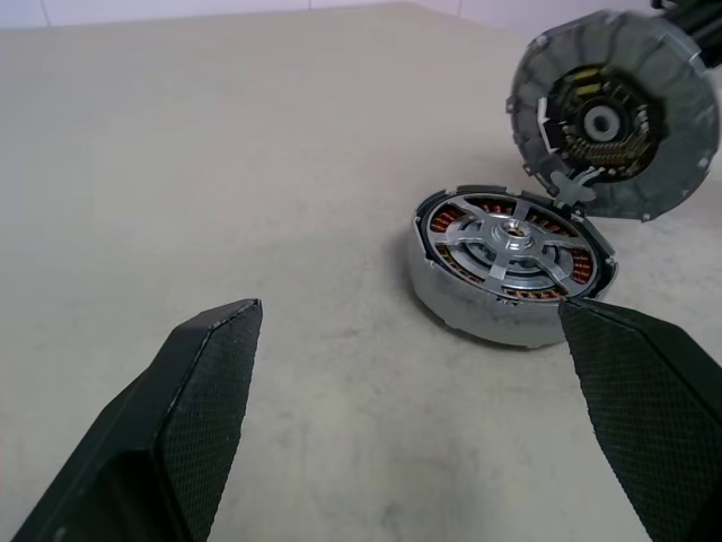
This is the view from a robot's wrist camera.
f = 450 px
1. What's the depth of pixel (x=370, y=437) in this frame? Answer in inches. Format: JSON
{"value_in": 6.2}
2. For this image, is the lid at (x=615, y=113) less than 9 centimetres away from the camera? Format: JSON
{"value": false}
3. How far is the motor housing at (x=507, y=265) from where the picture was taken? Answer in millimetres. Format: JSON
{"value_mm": 193}
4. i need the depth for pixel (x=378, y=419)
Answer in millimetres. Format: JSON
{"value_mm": 164}
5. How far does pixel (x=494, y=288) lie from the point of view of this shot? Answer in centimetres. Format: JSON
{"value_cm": 18.3}
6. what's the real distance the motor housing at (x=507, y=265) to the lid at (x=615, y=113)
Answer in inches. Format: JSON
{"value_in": 3.1}
